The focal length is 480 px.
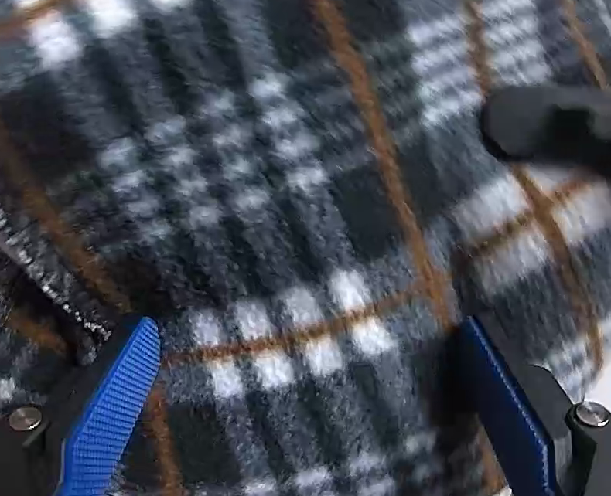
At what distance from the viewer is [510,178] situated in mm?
114

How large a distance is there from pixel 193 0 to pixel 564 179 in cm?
10.4

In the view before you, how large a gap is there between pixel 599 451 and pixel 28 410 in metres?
0.104

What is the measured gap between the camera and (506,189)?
11.4 cm

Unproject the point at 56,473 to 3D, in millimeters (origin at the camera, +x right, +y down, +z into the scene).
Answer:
(-41, 39, 66)

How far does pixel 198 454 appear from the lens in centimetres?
10.6

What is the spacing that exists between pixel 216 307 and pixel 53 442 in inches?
1.88

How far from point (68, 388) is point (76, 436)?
1.3cm

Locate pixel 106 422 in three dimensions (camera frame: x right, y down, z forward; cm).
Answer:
(-3.9, 3.5, 8.4)

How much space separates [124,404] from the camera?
3.65 inches

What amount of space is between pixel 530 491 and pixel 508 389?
0.91 inches

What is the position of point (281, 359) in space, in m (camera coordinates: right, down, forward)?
(-0.005, 0.026, 0.107)

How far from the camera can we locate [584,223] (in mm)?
112

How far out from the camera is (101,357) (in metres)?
0.093

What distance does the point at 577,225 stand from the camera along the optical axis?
0.112m

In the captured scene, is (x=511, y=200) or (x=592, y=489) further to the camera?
(x=511, y=200)

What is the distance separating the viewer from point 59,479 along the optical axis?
0.065 m

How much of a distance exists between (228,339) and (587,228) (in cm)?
9.6

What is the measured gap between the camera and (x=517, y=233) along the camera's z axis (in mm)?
113
